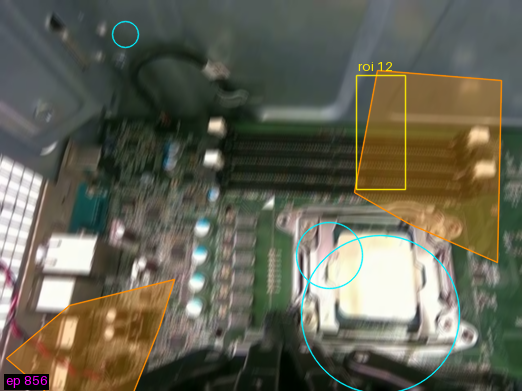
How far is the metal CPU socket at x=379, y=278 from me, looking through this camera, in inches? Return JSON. {"estimate_in": 6.6}
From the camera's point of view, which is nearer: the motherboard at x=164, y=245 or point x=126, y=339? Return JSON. {"estimate": "point x=126, y=339"}
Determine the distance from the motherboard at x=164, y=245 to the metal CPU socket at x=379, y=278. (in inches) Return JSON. {"estimate_in": 4.6}
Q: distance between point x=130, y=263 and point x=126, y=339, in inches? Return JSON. {"estimate_in": 1.6}
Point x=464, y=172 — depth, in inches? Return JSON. {"estimate_in": 7.1}
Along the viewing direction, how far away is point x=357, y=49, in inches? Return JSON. {"estimate_in": 5.8}
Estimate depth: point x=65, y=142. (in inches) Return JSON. {"estimate_in": 6.6}
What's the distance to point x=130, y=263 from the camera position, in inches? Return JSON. {"estimate_in": 7.1}
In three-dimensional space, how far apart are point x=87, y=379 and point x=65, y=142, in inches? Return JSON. {"estimate_in": 4.8}
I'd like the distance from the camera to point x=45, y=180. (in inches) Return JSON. {"estimate_in": 6.1}
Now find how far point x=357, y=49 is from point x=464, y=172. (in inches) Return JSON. {"estimate_in": 3.7}
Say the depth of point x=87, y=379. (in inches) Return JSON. {"estimate_in": 6.2}
